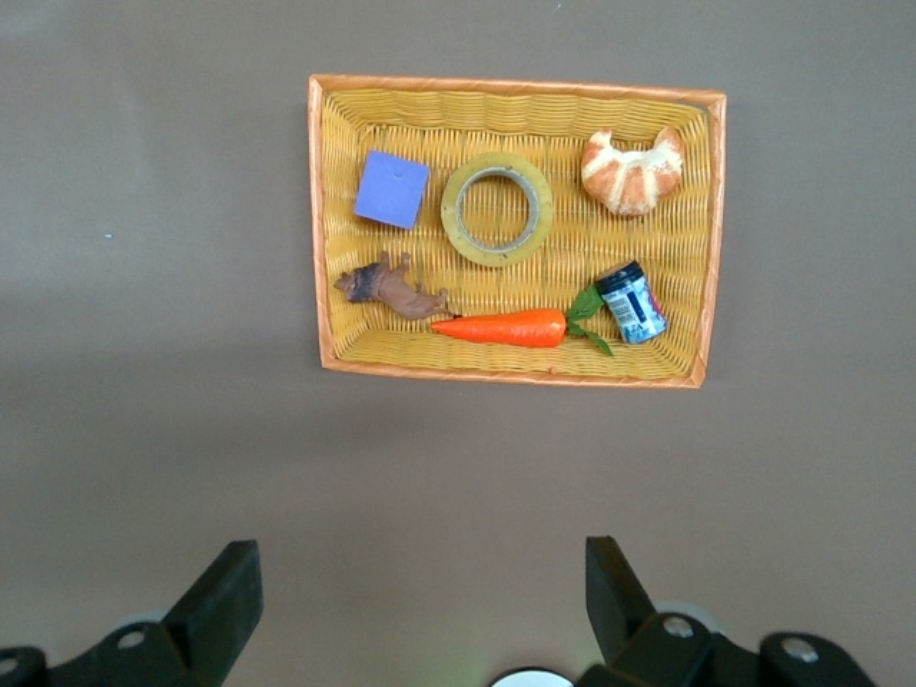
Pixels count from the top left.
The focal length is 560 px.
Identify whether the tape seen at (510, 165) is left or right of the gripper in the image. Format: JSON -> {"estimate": "right"}
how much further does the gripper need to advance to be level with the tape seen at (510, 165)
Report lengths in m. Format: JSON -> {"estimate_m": 0.400}
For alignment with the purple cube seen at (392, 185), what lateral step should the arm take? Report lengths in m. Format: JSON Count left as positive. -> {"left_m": 0.051}
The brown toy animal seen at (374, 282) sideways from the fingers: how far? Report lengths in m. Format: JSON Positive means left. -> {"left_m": 0.072}
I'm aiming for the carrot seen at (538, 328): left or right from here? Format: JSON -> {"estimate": "right"}
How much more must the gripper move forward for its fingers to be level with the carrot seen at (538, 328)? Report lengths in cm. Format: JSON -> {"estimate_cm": 42.6}
